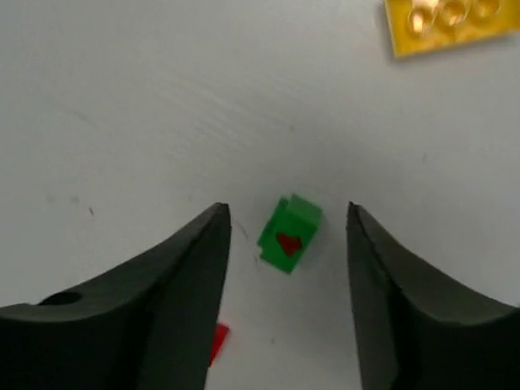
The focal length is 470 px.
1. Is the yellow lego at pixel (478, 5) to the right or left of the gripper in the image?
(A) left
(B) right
(B)
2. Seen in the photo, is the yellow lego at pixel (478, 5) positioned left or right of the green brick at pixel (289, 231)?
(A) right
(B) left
(A)
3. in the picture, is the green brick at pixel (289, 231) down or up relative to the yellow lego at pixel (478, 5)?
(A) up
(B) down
(B)
